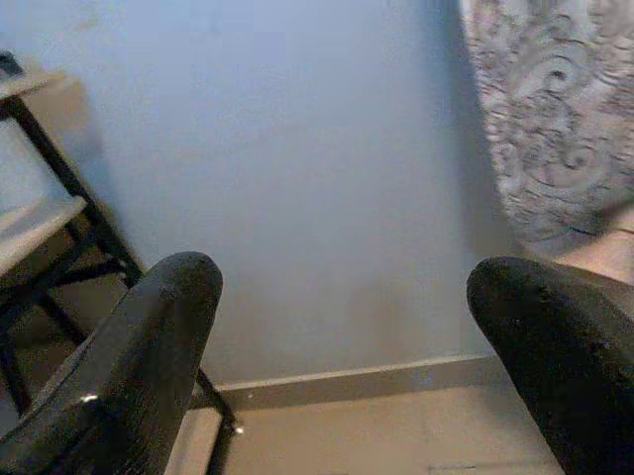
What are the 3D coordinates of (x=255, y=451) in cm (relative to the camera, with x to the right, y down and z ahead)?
(-14.2, 50.4, 92.6)

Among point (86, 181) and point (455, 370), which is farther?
point (455, 370)

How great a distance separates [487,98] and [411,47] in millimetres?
165

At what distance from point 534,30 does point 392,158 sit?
269 mm

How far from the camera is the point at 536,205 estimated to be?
433 millimetres

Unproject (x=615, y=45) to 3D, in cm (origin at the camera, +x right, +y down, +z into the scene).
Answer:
(27.1, -17.2, 36.3)

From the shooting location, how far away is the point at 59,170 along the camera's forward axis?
2.185 feet

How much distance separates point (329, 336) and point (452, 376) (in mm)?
284

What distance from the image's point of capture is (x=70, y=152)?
0.685m

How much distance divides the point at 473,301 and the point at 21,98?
2.440 ft

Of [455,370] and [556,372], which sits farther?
[455,370]

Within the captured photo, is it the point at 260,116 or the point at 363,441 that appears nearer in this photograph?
the point at 260,116

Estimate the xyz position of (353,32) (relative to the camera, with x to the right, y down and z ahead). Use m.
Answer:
(0.049, -0.272, 0.538)

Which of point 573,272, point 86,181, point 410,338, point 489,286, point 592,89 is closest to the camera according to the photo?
point 489,286

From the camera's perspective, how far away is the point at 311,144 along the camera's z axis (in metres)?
0.634

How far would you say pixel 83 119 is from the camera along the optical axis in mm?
649

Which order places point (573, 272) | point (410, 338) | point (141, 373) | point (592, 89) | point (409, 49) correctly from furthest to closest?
point (410, 338) → point (409, 49) → point (573, 272) → point (592, 89) → point (141, 373)

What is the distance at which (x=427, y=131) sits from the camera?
59.6cm

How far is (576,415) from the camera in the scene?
67 mm

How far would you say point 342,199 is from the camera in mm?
680

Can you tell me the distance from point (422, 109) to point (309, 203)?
237 millimetres

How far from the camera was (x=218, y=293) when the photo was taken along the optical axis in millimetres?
100
